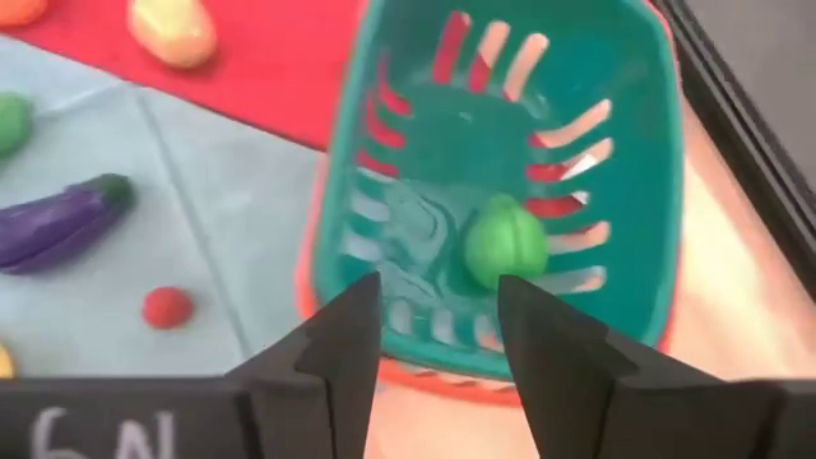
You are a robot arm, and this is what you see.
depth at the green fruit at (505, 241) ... 23.4cm.
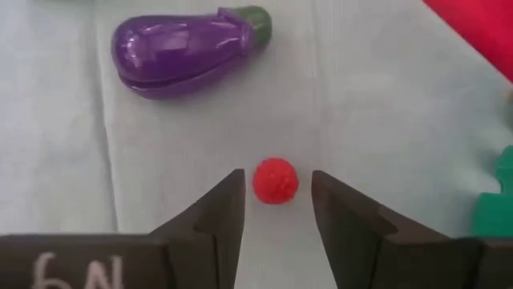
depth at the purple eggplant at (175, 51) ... 10.6cm.
